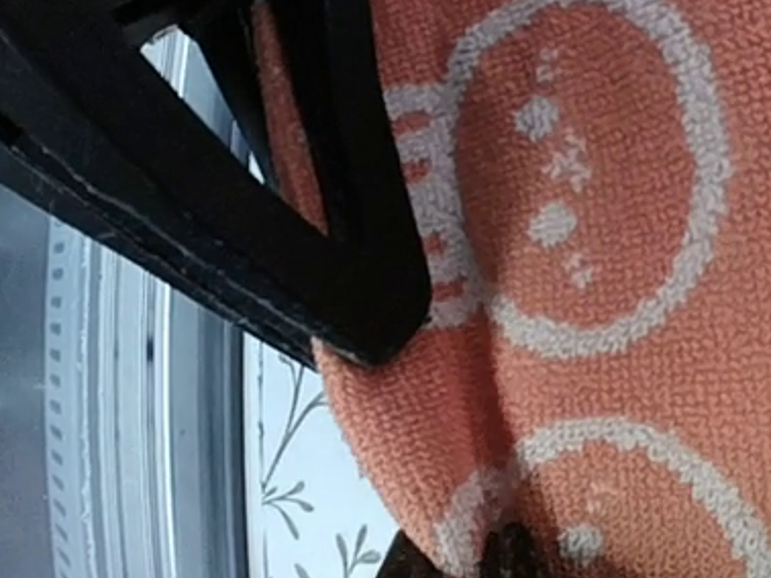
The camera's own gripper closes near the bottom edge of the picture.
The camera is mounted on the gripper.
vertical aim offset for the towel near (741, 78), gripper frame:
up by 6.6 cm
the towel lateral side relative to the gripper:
right
